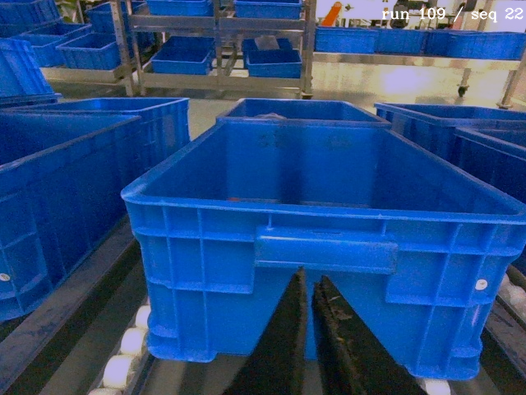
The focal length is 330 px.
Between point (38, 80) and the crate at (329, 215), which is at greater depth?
Point (38, 80)
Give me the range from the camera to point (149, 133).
73.6 cm
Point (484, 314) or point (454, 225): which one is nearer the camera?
Point (454, 225)
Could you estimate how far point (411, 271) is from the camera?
25.5 cm
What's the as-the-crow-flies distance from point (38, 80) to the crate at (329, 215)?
113.1 cm
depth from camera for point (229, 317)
28.5 cm
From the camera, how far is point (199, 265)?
26.3 cm
